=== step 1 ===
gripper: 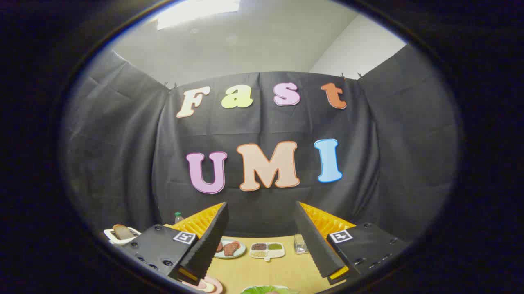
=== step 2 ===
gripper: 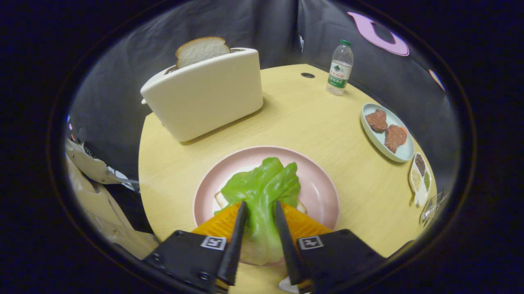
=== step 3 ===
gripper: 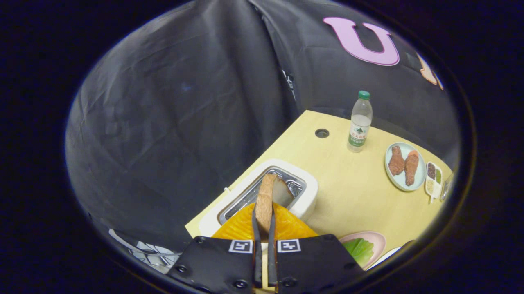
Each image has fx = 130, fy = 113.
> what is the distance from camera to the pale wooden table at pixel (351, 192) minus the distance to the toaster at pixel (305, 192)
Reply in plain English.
The offset in depth of the pale wooden table at pixel (351, 192) relative to the toaster at pixel (305, 192) is 12.0 centimetres.
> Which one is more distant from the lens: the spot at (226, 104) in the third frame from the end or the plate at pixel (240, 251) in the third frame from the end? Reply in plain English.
Comparing the spot at (226, 104) in the third frame from the end with the plate at pixel (240, 251) in the third frame from the end, the object at greater depth is the spot at (226, 104) in the third frame from the end.
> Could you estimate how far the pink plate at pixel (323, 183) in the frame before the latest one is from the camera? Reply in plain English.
Judging by eye, the pink plate at pixel (323, 183) in the frame before the latest one is 17.9 centimetres from the camera.
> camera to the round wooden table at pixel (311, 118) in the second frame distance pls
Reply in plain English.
Looking through the camera, the round wooden table at pixel (311, 118) in the second frame is about 29.1 centimetres away.
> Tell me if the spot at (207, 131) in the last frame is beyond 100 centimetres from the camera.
No.
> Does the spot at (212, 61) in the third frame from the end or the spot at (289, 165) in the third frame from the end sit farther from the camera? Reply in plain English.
As for the spot at (212, 61) in the third frame from the end and the spot at (289, 165) in the third frame from the end, the farther away is the spot at (212, 61) in the third frame from the end.
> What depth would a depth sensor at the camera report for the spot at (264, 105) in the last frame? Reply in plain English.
The camera sees the spot at (264, 105) in the last frame at a depth of 60.7 centimetres.
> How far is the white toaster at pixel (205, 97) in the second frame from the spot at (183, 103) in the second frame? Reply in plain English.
The segment joining the white toaster at pixel (205, 97) in the second frame and the spot at (183, 103) in the second frame has a length of 3.9 centimetres.
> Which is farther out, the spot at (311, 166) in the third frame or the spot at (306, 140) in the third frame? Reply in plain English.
Between the spot at (311, 166) in the third frame and the spot at (306, 140) in the third frame, the greater distance from the camera belongs to the spot at (306, 140) in the third frame.
